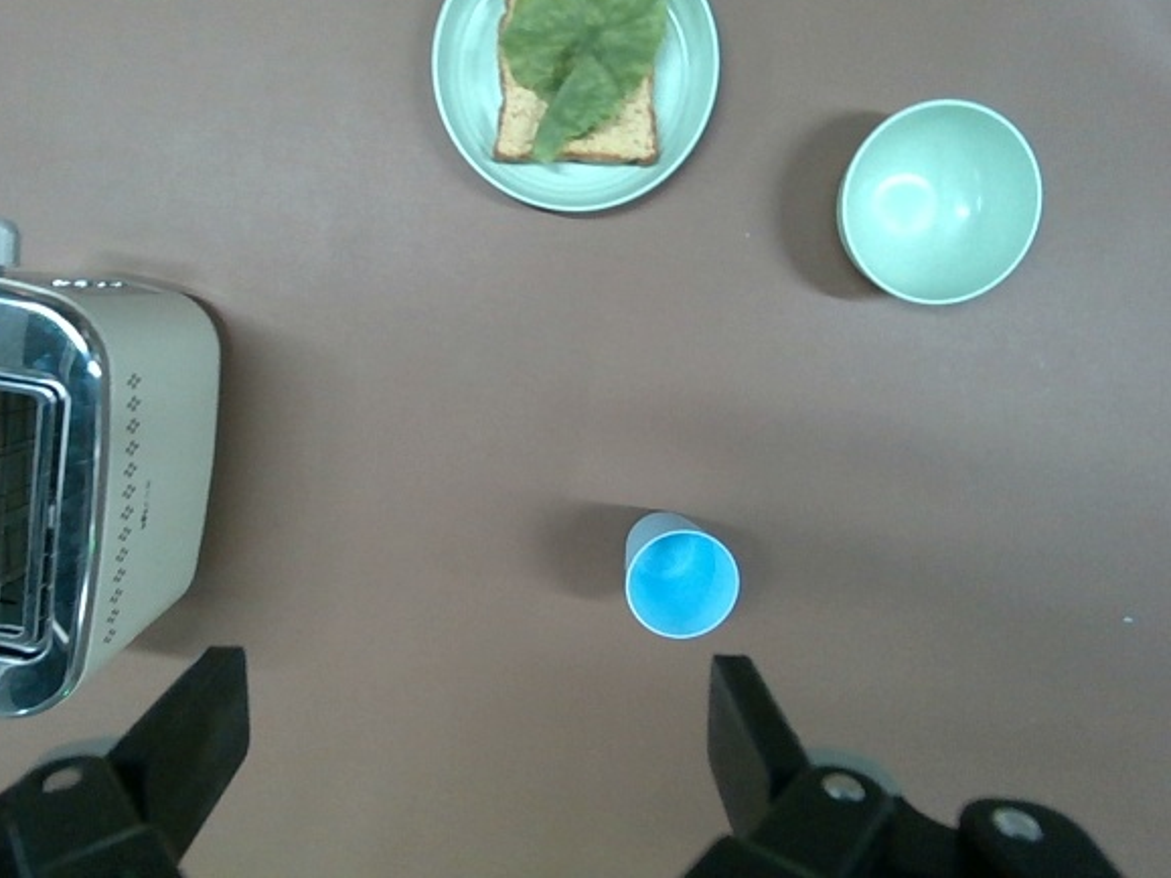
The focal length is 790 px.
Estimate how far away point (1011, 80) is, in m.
0.568
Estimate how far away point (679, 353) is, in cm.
59.6
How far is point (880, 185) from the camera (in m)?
0.562
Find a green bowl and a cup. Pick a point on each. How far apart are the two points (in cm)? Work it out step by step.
Green bowl: pixel (939, 199), depth ≈ 56.5 cm
Cup: pixel (681, 574), depth ≈ 59.7 cm
Difference in the image plane ≈ 33.2 cm
Depth difference = 59.7 − 56.5 = 3.2 cm
Distance = √(difference in the image plane² + depth difference²) = √(33.2² + 3.2²) = 33.4 cm
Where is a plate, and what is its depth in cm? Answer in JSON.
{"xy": [466, 76], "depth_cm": 55.9}
